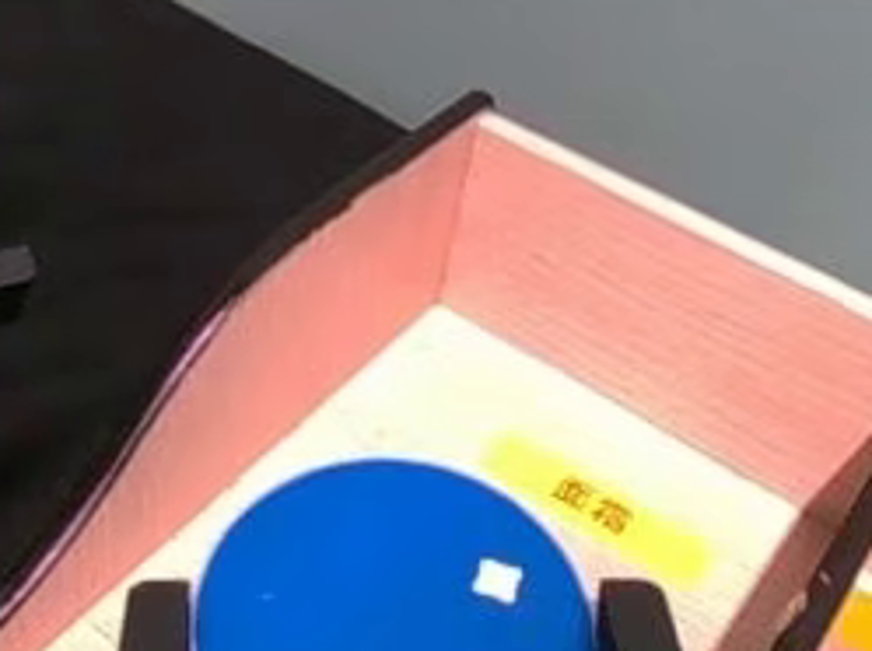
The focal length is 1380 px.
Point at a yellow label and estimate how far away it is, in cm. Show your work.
Position in the image: (656, 551)
Endpoints: (492, 452), (707, 571)
Span in pixels = √((707 − 492)² + (571 − 452)²) = 246 px
True span ≈ 4.9 cm
Distance = focal length × true span / span in pixels = 1380 × 4.9 / 246 = 27.5 cm
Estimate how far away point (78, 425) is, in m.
0.396
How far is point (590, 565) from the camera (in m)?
0.271
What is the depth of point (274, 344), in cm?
26.5
